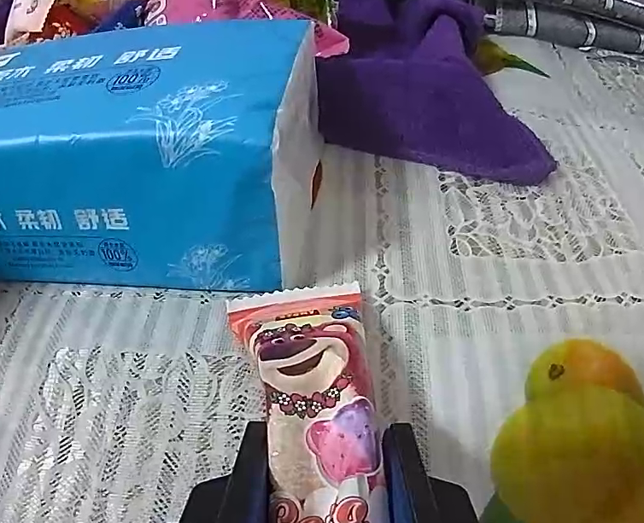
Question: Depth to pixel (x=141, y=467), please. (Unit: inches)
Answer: 5 in

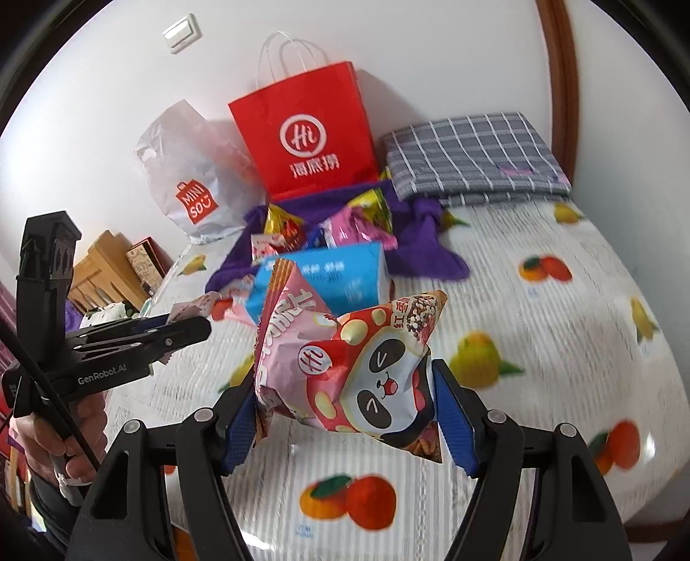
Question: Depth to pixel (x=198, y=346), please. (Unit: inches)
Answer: 13 in

